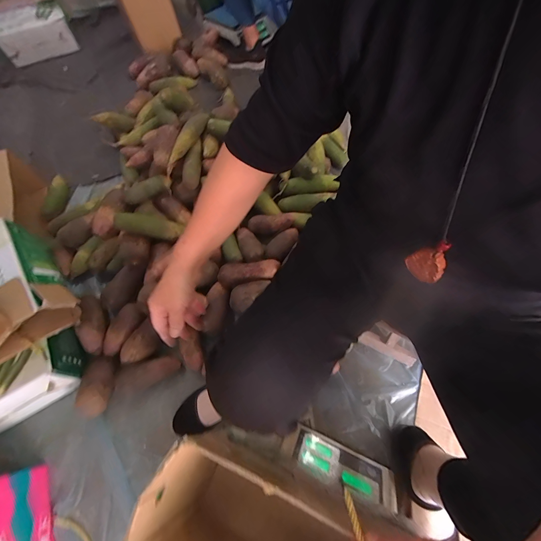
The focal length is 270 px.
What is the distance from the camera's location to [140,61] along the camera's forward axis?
1.302 metres

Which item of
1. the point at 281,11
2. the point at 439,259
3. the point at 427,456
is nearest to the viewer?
the point at 439,259

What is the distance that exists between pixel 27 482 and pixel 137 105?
120.1 centimetres

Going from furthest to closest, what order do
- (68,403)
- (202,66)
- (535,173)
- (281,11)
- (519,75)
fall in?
(202,66)
(281,11)
(68,403)
(535,173)
(519,75)

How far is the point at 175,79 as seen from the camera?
1.196m

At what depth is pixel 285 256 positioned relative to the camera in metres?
0.765

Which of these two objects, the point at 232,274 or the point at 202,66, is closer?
the point at 232,274

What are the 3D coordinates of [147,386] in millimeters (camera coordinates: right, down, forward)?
(-302, 285, 654)

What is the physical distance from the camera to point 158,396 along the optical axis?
0.657m

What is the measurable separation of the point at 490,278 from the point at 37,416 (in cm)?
95.7

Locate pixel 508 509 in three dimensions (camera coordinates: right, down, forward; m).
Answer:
(0.328, 0.331, 0.368)

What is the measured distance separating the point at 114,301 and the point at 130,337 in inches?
5.42

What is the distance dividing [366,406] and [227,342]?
1.566 feet

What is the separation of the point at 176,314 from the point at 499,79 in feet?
1.301

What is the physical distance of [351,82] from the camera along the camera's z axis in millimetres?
203

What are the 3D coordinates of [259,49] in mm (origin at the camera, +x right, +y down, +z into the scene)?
(-53, -1029, 1237)

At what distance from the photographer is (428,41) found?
6.21 inches

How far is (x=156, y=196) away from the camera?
848 millimetres

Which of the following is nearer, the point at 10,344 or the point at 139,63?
the point at 10,344

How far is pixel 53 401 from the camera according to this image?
673 millimetres

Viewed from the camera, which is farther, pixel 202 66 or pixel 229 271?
pixel 202 66

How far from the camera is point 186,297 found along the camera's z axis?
0.385 meters

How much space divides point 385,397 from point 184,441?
0.503 m
